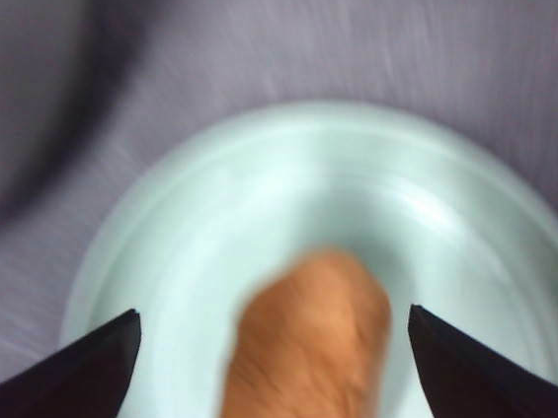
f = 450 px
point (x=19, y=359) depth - 21.5 centimeters
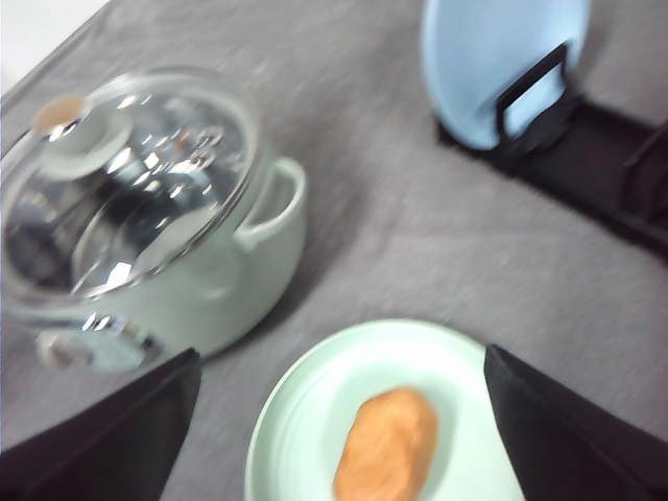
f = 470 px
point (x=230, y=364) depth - 40.5 centimeters
